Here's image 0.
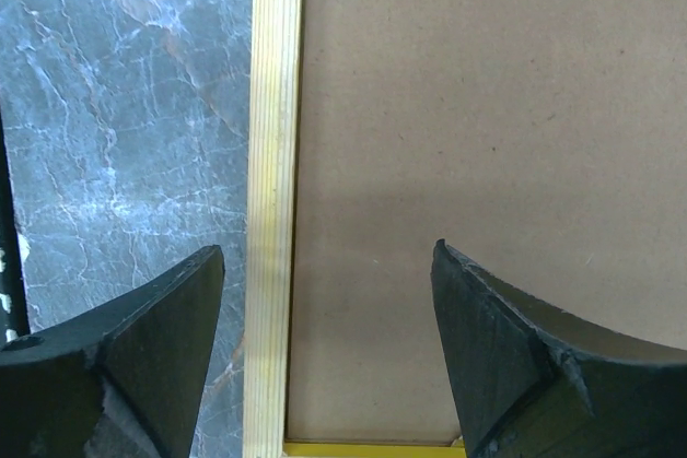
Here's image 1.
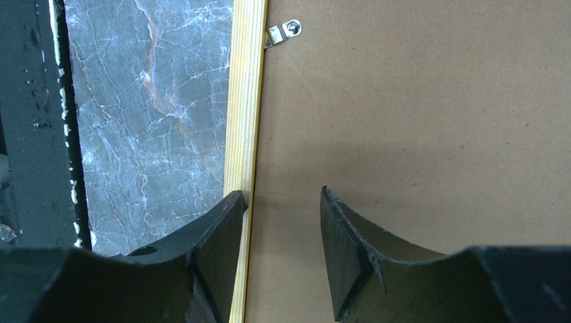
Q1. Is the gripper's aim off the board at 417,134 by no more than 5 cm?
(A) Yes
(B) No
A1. B

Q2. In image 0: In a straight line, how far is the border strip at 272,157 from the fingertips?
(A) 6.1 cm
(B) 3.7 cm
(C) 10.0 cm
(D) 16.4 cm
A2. B

